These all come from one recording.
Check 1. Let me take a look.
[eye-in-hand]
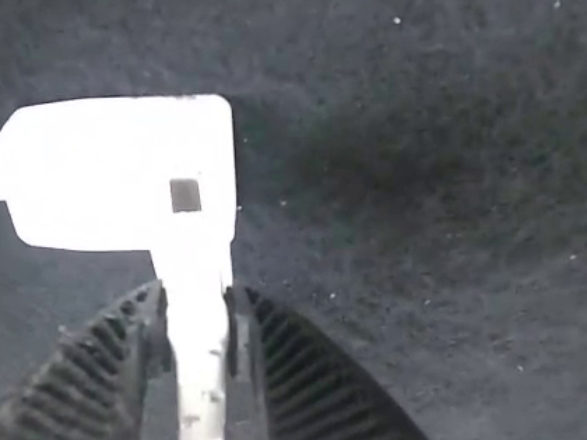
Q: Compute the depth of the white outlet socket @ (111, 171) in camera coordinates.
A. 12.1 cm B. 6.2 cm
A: A
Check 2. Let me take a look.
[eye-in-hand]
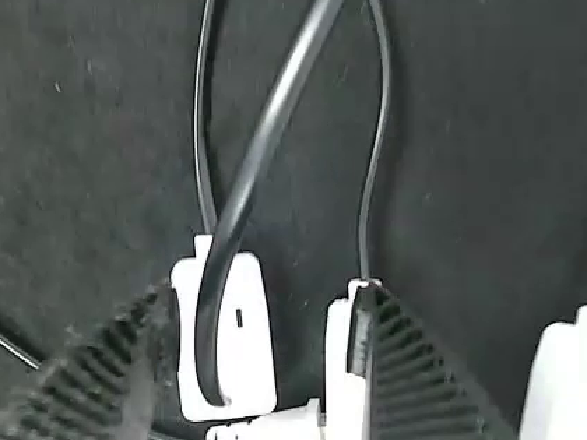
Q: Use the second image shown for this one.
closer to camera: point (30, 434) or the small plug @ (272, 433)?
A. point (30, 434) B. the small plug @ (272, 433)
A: A
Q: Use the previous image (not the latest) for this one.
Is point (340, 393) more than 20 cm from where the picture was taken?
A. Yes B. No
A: B
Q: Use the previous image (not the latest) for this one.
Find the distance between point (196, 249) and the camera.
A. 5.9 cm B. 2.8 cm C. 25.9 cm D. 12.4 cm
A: D
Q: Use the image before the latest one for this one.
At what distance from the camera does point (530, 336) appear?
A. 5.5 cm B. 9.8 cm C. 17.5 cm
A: C
